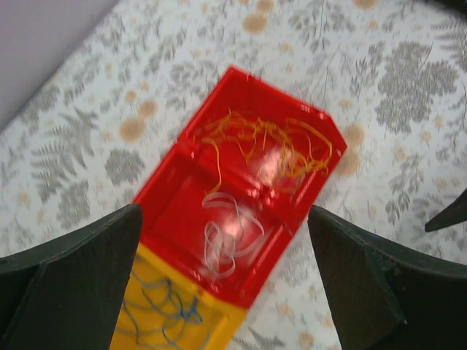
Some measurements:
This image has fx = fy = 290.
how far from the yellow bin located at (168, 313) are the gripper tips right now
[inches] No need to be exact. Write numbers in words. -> eleven inches
